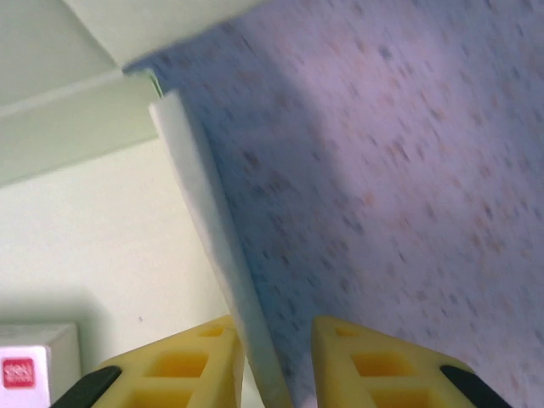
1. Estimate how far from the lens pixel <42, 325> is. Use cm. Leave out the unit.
10.5
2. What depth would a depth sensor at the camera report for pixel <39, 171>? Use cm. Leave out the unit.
10.0
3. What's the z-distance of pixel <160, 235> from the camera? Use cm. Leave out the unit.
10.3
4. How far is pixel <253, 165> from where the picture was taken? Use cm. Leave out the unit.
10.3
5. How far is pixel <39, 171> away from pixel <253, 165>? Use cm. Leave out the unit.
6.5
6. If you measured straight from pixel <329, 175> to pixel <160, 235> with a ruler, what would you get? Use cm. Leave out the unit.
5.5
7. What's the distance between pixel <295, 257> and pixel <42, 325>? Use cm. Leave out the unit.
8.3
